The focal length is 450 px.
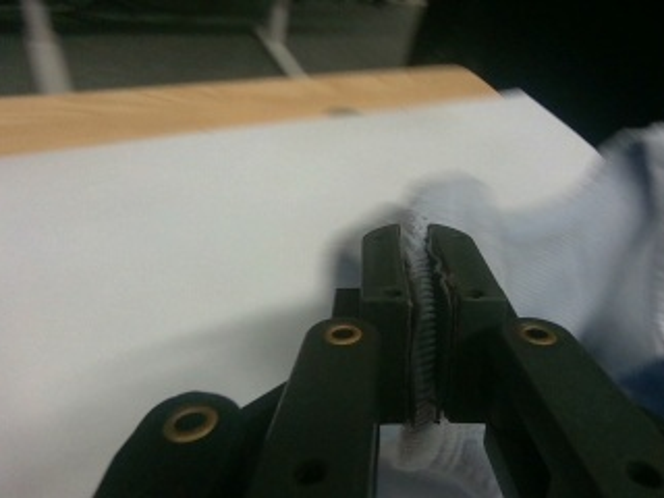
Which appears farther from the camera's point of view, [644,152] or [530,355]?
[644,152]

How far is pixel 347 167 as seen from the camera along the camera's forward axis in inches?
14.46

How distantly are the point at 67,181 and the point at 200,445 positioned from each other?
0.291m

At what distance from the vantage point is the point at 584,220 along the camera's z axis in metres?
0.160

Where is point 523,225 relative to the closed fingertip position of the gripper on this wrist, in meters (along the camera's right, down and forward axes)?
(0.049, -0.016, 0.043)

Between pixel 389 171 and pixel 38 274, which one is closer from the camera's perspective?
pixel 38 274

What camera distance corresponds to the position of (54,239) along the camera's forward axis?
266 millimetres

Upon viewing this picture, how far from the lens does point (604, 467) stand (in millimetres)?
45

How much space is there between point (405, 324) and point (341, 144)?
32.4 cm

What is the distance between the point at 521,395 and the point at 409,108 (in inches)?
17.01

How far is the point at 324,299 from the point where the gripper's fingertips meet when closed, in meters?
0.166

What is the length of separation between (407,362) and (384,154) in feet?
1.076

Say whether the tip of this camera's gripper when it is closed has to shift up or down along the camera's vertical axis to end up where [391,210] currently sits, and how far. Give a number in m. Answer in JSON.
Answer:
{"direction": "up", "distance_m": 0.037}

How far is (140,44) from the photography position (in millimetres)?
1615

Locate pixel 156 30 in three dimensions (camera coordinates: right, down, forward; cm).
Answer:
(-63.6, -80.1, 170.1)

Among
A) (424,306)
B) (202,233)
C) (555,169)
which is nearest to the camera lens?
(424,306)

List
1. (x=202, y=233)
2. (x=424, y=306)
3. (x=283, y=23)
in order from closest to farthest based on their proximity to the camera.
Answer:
(x=424, y=306)
(x=202, y=233)
(x=283, y=23)

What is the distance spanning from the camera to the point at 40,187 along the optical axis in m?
0.289

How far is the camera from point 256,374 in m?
0.235

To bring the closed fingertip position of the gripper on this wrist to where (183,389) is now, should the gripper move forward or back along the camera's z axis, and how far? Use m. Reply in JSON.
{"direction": "forward", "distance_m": 0.112}

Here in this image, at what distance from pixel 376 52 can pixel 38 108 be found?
1.870 metres

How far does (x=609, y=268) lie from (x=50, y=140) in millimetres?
368

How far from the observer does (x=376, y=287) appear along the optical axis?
84 mm

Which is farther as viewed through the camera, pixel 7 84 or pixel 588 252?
pixel 7 84

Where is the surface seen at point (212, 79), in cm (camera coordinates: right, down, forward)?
(-40.2, -57.7, 157.3)

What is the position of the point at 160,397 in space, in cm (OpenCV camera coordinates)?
(-8.0, 7.0, 21.9)

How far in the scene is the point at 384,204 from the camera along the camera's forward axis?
346 mm
